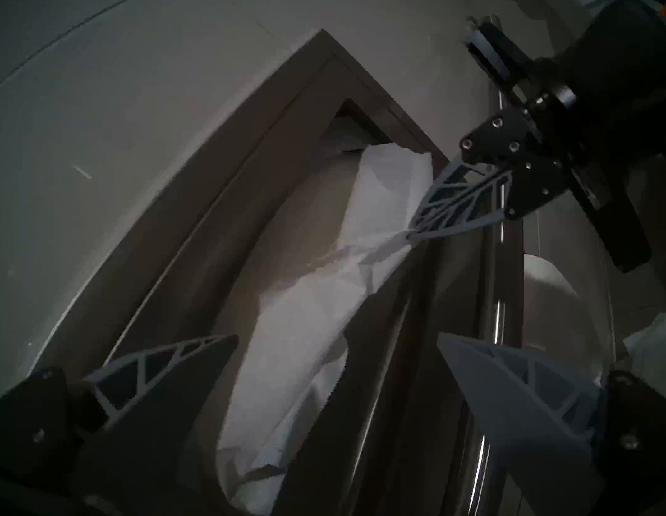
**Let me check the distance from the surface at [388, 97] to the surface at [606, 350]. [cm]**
About 91.6 cm.

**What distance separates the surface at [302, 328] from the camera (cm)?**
About 17.9 cm.

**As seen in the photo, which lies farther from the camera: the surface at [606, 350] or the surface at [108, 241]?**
The surface at [606, 350], by depth.

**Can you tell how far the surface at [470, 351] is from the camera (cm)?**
The surface at [470, 351] sits about 8.9 cm away.

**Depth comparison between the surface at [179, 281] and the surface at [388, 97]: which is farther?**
The surface at [388, 97] is further away.

